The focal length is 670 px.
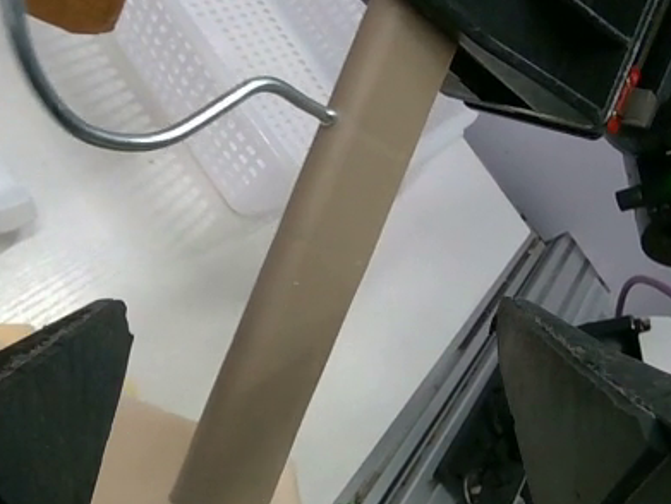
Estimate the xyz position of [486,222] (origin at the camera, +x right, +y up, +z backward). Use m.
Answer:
(0.161, 0.032, -0.714)

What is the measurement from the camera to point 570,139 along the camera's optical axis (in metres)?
0.736

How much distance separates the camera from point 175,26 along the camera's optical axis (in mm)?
404

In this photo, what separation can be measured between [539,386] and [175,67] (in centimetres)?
37.3

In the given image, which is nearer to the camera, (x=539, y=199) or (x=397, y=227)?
(x=397, y=227)

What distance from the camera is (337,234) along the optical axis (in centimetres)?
15.5

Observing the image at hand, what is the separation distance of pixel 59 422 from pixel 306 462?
0.353 meters

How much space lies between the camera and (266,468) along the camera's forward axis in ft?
0.525

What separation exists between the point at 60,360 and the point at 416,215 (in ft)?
1.780

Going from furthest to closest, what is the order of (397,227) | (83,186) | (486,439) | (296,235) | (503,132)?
1. (503,132)
2. (397,227)
3. (486,439)
4. (83,186)
5. (296,235)

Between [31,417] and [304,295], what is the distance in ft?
0.216

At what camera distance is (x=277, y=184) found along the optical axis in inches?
16.76

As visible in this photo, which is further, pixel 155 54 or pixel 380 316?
pixel 380 316

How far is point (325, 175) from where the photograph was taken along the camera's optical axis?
150 mm

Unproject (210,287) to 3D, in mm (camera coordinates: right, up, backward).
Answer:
(-85, -24, -456)

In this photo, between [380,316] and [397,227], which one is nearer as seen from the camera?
[380,316]

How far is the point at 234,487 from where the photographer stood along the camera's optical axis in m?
0.155

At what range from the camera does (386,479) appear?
1.605 ft

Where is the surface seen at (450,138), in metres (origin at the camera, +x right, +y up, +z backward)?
(0.090, 0.090, -0.526)

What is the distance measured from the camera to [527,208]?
80.1 centimetres

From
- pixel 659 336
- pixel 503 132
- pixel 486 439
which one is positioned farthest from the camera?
pixel 503 132

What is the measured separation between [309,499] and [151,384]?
5.04 inches

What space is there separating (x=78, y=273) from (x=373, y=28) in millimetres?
303
